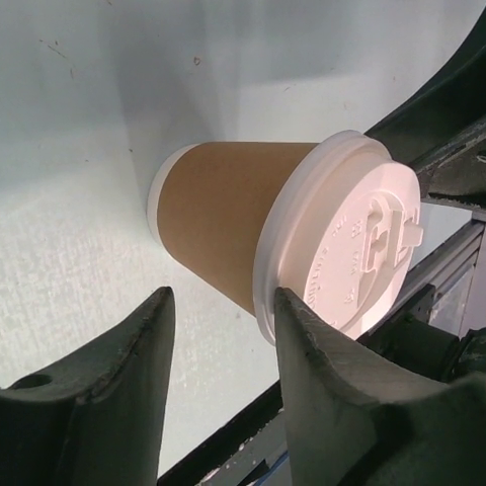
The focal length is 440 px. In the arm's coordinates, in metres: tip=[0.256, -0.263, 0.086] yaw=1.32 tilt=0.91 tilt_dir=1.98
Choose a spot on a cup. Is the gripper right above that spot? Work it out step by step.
Cup: pixel (277, 213)
Going straight down, the gripper lands at: (101, 239)
Error right in the image ~ 0.016 m
Error up in the image ~ 0.028 m
Image right, in the arm's axes = (cos(yaw), sin(yaw)) = (cos(1.32), sin(1.32)) = (0.248, 0.969)
Image up, in the arm's axes = (-sin(yaw), cos(yaw)) = (-0.969, 0.248)
Move = error right * image right + error up * image up = 0.016 * (0.248, 0.969) + 0.028 * (-0.969, 0.248) = (-0.023, 0.022) m
Target = tip + move = (0.256, -0.263) + (-0.023, 0.022) = (0.233, -0.241) m
Length of the move = sqrt((-0.023)**2 + 0.022**2) = 0.032 m
Lined up (within 0.02 m)? 0.032 >= 0.02, so no
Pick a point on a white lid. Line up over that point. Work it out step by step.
White lid: pixel (340, 238)
Going straight down, the gripper lands at: (101, 239)
Error right in the image ~ 0.032 m
Error up in the image ~ 0.019 m
Image right, in the arm's axes = (cos(yaw), sin(yaw)) = (cos(1.32), sin(1.32)) = (0.248, 0.969)
Image up, in the arm's axes = (-sin(yaw), cos(yaw)) = (-0.969, 0.248)
Move = error right * image right + error up * image up = 0.032 * (0.248, 0.969) + 0.019 * (-0.969, 0.248) = (-0.010, 0.036) m
Target = tip + move = (0.256, -0.263) + (-0.010, 0.036) = (0.246, -0.227) m
Length of the move = sqrt((-0.010)**2 + 0.036**2) = 0.037 m
Lined up before the move (within 0.02 m)? 0.037 >= 0.02, so no
